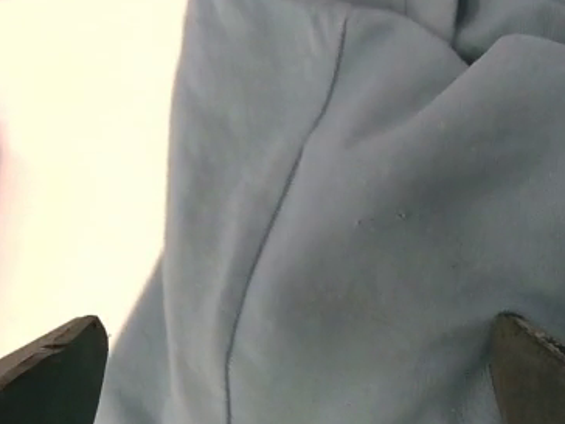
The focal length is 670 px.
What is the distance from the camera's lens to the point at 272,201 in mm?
202

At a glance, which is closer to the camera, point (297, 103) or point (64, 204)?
point (297, 103)

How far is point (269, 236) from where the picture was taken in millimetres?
198

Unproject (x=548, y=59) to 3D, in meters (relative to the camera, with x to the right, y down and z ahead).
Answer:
(0.060, -0.034, 0.151)

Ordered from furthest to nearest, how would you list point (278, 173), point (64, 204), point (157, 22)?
point (64, 204) > point (157, 22) > point (278, 173)

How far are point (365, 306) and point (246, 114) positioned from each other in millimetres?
79

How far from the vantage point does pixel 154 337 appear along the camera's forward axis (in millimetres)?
231

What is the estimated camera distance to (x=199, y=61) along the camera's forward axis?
0.744ft

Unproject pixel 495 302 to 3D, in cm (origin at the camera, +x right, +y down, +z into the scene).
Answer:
(4.9, 2.1, 15.0)

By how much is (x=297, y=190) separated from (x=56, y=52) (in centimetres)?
21.9

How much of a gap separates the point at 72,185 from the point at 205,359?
14.8cm

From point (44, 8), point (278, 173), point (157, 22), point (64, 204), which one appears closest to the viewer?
point (278, 173)

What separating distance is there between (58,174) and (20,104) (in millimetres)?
74

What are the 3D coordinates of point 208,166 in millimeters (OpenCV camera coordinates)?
(-24, -14, 219)

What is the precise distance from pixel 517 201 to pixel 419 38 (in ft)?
0.187

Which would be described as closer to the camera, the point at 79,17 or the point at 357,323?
the point at 357,323

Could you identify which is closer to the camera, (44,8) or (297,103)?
(297,103)

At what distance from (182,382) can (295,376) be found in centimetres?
4.8

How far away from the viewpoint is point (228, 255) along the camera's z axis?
0.208m

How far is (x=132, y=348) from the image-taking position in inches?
9.35

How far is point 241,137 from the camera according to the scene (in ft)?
0.706

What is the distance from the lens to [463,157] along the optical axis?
15.9 centimetres

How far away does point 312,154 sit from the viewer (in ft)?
0.639
